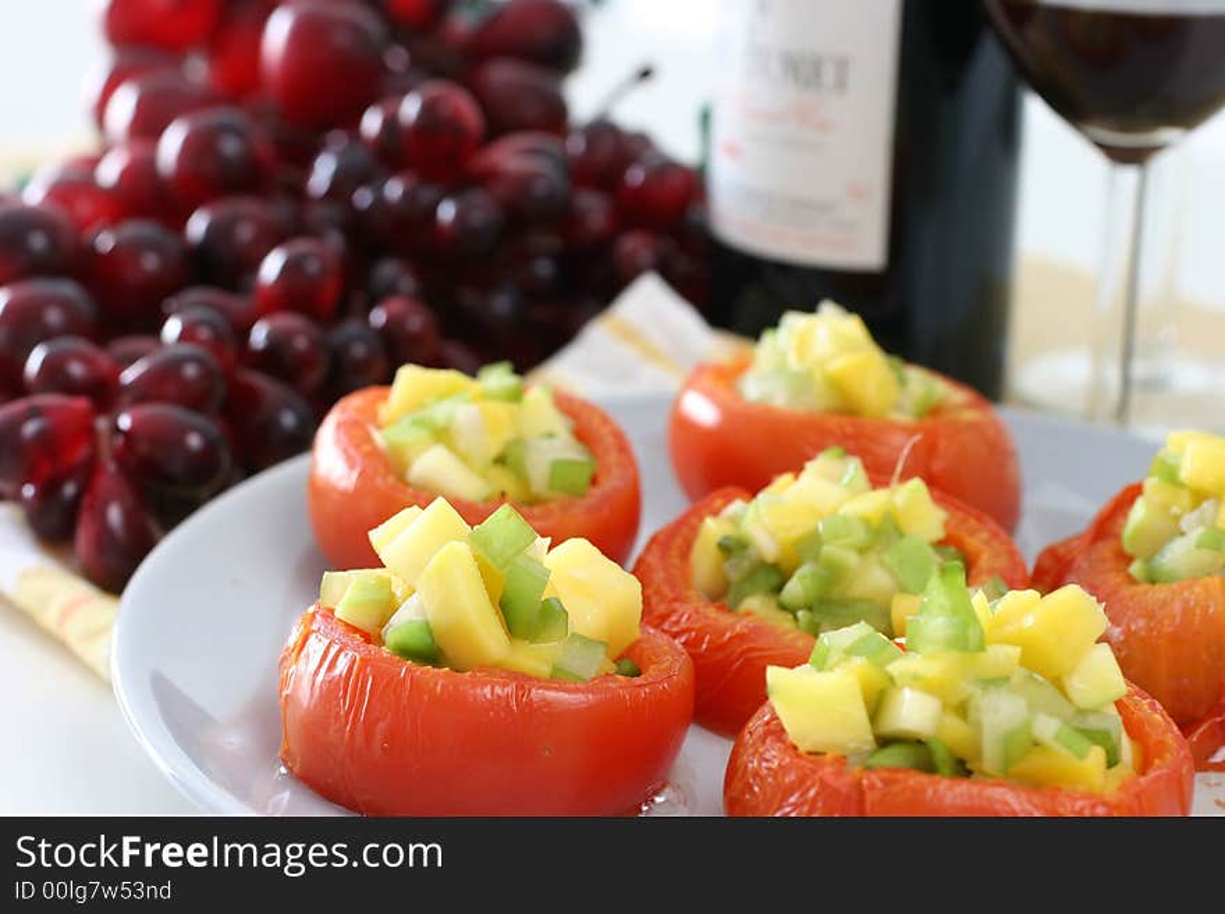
Operator: Determine the distance from the wine glass stem at (1119, 297) to the red tomato at (936, 793). Reply in plain English.
Robot: I get 26.9 centimeters.
Operator: Depth-wise, which is further back, the wine glass stem at (1119, 297) or the yellow mango piece at (462, 610)? Reply in plain English.
Robot: Probably the wine glass stem.
Operator: Check which of the red grape at (113, 529) and the stuffed tomato at (962, 718) is farther from the camera. Reply in plain English.
Robot: Farther: the red grape
Operator: Work out how far the red tomato at (936, 793) is from the camera's viewpoint. Reply in plain English.
Robot: About 45.4 centimeters from the camera.
Operator: Straight-line distance, point (1211, 391) to the stuffed tomato at (962, 718)? Reply in plain English.
Robot: Just about 32.5 centimeters.
Operator: So how far is the yellow mango piece at (462, 610) from the red grape at (113, 529)? Reply in plain English.
Robot: Roughly 14.4 centimeters in a straight line.
Operator: Which is the far one, point (121, 754) or point (1124, 278)? Reply in plain English.
Robot: Point (1124, 278) is the more distant one.
